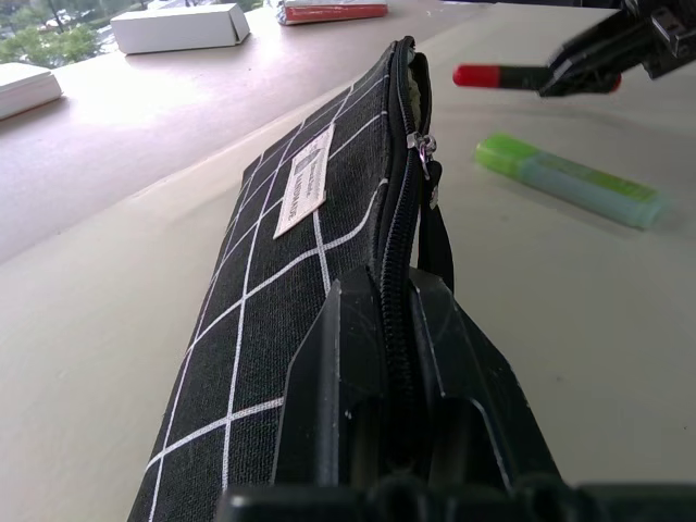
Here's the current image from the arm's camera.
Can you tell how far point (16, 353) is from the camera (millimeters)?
roughly 196 mm
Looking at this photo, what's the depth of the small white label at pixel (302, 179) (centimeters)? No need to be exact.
roughly 17 cm
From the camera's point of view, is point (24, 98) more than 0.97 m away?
no
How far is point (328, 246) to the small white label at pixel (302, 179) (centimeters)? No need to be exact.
roughly 5 cm
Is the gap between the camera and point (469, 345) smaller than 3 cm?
no
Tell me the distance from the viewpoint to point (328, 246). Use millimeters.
roughly 125 mm
